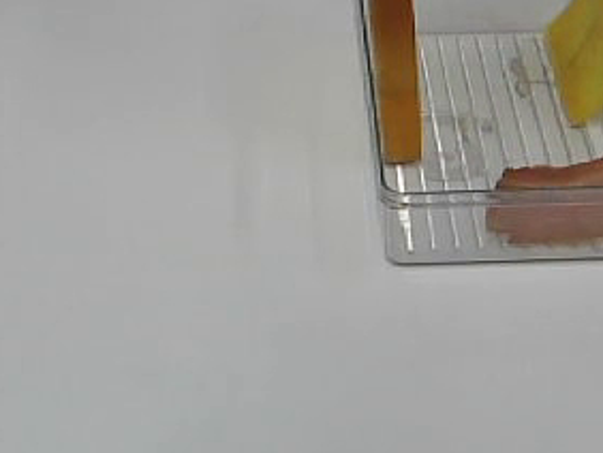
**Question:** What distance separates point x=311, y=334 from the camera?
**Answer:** Approximately 17.9 inches.

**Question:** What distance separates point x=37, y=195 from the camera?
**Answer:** Approximately 20.2 inches.

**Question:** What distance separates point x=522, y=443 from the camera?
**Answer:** Approximately 16.4 inches.

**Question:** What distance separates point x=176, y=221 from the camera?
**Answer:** Approximately 19.7 inches.

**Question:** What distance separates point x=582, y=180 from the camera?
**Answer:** Approximately 18.4 inches.

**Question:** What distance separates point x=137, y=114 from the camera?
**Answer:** Approximately 21.8 inches.

